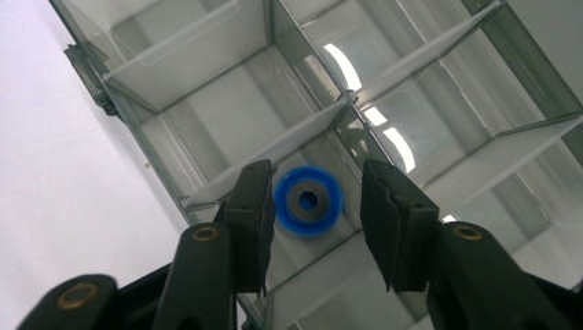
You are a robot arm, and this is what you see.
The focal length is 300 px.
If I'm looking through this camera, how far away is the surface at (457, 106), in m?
0.141 m
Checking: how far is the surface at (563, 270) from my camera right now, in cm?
13.7 cm
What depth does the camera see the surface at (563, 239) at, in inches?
5.4 in
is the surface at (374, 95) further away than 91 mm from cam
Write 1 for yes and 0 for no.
1
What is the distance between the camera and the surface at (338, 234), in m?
0.134 m
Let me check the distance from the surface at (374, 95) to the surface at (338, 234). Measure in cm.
6.4 cm
